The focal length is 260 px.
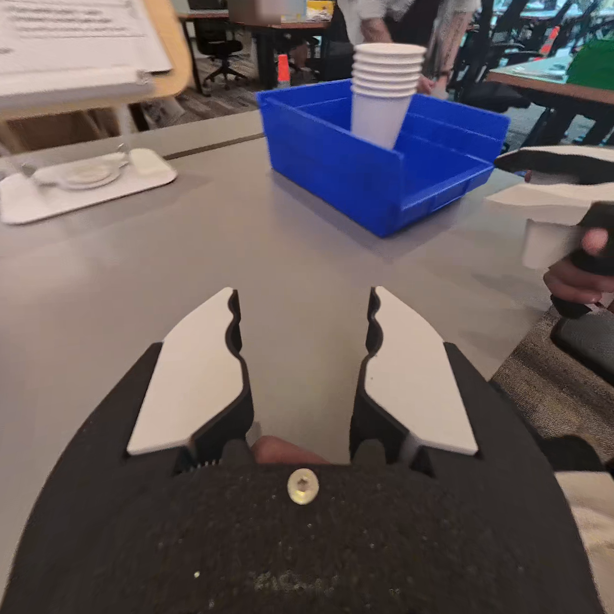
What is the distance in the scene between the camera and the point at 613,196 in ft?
0.494

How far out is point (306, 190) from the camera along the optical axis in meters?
0.406

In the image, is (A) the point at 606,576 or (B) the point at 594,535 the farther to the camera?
(B) the point at 594,535

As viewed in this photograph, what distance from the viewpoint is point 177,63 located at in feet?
1.100

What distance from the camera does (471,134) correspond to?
0.364m

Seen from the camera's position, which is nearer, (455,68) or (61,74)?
(61,74)

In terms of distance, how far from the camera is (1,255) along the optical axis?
0.969 feet

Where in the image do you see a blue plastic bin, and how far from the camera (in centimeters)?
[332, 166], 32.7 centimeters

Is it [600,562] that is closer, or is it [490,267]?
[600,562]

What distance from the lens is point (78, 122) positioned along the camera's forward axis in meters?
1.287

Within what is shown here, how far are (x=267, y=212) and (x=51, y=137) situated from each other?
5.293ft

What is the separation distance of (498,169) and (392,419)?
1.916 ft

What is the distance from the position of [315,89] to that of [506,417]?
53.0 cm

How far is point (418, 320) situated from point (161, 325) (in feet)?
0.739

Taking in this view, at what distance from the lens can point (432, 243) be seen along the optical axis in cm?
32.5

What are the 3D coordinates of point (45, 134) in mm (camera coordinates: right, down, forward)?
(-1233, -814, 1215)

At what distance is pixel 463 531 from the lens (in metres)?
0.043

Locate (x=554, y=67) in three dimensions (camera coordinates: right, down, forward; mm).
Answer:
(1211, -1167, 1257)
